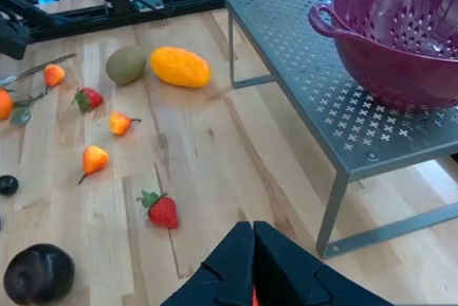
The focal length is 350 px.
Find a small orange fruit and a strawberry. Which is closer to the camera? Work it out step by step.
Small orange fruit: pixel (0, 103), depth ≈ 50.0 cm
Strawberry: pixel (160, 204), depth ≈ 37.7 cm
Comparison: 37.7 < 50.0
Closer to the camera: strawberry
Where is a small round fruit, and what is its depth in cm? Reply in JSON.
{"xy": [40, 269], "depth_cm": 30.6}
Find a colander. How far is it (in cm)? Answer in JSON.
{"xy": [435, 47], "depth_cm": 30.3}
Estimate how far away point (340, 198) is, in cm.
27.6
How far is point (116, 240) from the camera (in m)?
0.377
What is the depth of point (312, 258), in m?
0.077
